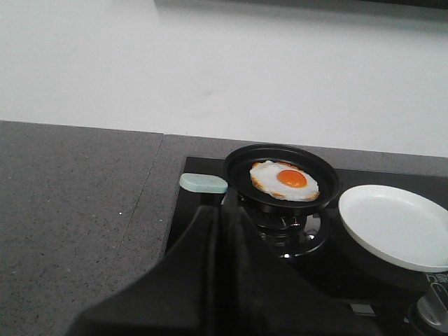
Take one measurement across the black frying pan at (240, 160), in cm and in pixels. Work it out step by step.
Real span ≈ 15.8 cm
Opposite edges: (224, 173), (339, 187)
Span in the image = √((339 − 224)² + (187 − 173)²) = 116 px
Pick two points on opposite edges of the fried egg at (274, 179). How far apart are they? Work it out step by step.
Real span ≈ 9.6 cm
Opposite edges: (250, 176), (318, 186)
Span in the image = √((318 − 250)² + (186 − 176)²) = 69 px
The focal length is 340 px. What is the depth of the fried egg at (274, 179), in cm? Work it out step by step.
Distance = focal length × real span ÷ span in the image = 340 × 9.6 ÷ 69 = 47.3 cm
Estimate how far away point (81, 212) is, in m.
0.51
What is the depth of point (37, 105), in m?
0.74
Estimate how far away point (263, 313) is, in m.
0.06
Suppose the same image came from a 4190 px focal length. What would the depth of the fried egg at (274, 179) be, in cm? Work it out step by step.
Distance = focal length × real span ÷ span in the image = 4190 × 9.6 ÷ 69 = 583.0 cm
